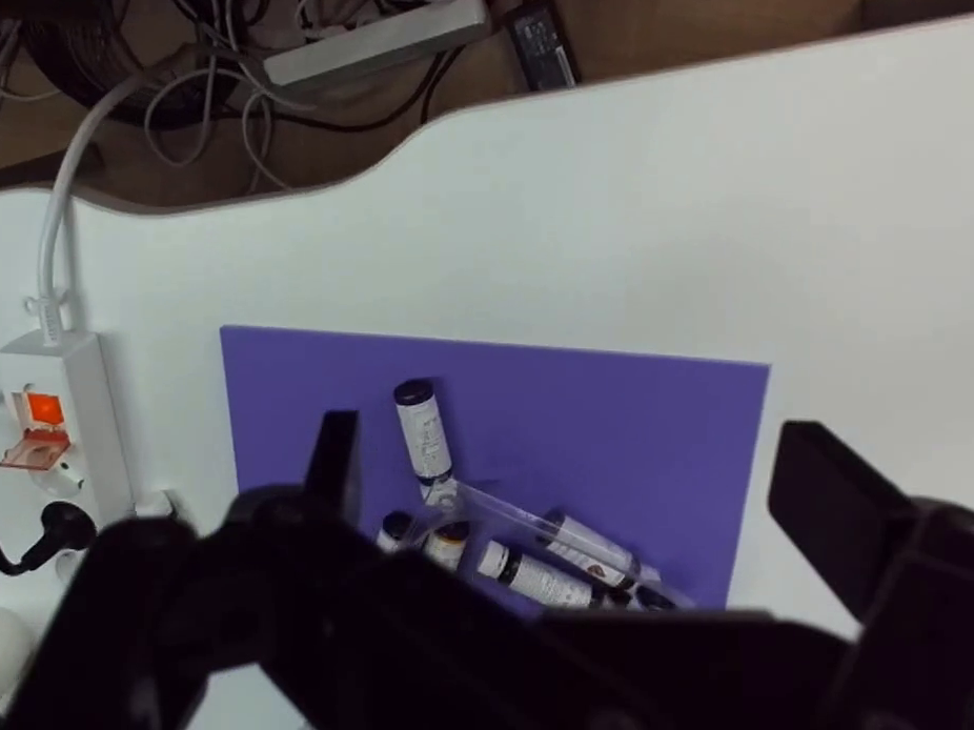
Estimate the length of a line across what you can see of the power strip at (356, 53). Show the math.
True size ≈ 31.9 cm
Endpoints: (270, 81), (488, 11)
Size in the image = sqrt((488 - 270)^2 + (81 - 11)^2) = 229 px
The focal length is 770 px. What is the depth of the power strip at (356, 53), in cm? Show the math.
Distance from the camera = focal length * true size / size in the image = 770 * 31.9 / 229 = 107.3 cm
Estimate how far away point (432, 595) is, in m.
0.09
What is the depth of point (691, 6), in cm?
102.7
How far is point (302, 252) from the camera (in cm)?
45.2
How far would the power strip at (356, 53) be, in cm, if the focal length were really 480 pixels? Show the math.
Distance from the camera = focal length * true size / size in the image = 480 * 31.9 / 229 = 66.9 cm
